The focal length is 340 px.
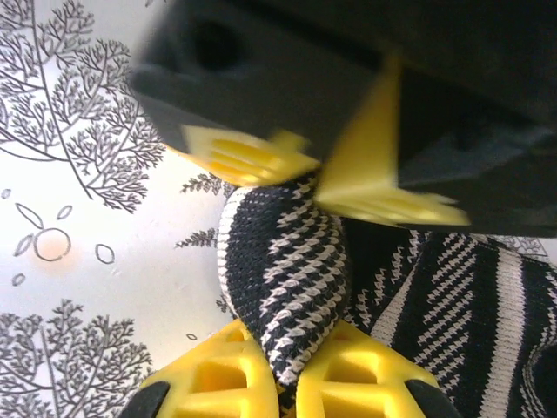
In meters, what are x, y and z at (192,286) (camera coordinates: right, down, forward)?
(-0.028, 0.024, 0.106)

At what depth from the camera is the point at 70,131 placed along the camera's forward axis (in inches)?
4.01

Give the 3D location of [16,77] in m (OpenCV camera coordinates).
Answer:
(-0.078, -0.039, 0.099)

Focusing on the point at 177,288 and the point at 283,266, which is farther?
the point at 177,288

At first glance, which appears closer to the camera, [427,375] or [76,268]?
[427,375]

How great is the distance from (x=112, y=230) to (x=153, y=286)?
0.021 metres

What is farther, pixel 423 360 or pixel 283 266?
pixel 423 360

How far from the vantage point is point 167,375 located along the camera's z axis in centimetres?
6.4

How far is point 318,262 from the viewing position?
0.250 ft

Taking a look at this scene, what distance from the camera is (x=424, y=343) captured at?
121 millimetres

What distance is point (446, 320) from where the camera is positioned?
4.94 inches

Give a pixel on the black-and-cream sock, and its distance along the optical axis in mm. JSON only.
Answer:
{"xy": [278, 252], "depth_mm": 76}

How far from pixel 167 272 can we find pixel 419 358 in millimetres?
91

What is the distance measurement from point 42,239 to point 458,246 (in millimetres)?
143

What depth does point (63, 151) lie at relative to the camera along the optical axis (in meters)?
0.100

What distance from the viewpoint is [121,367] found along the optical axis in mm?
96

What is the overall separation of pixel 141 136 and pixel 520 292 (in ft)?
0.512

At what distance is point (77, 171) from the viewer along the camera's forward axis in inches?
3.96
